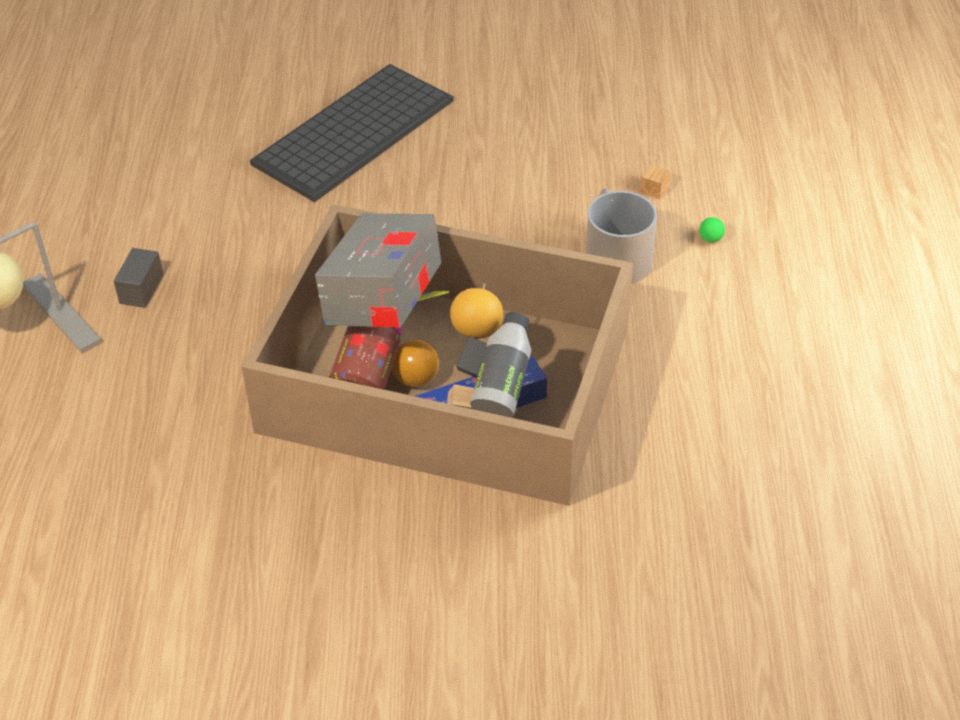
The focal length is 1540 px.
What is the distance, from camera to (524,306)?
2.013 metres

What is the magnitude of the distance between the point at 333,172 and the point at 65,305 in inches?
16.77

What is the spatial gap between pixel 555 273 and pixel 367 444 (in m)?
0.332

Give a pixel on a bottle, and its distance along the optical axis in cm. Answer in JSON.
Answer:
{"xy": [503, 368], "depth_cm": 179.2}

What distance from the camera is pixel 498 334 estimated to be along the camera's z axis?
1.815 m

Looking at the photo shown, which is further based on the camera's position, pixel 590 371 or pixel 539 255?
pixel 539 255

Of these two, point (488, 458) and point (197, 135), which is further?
point (197, 135)

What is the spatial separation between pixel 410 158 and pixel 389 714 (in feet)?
3.000

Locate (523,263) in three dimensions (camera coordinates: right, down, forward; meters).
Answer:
(0.055, -0.123, 1.957)

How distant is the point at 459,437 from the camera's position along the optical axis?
1779 mm

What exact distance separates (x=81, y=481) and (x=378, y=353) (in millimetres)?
386

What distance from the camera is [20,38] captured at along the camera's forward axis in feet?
8.092

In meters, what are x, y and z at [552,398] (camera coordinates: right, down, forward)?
(0.090, 0.048, 1.922)

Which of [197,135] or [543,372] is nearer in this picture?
[543,372]

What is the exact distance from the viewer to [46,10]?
2.519 metres

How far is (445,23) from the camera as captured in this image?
2480mm

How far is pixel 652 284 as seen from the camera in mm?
2063

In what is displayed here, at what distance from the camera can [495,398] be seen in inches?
69.96

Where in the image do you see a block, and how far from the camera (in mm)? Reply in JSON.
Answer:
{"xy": [138, 277], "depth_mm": 2020}
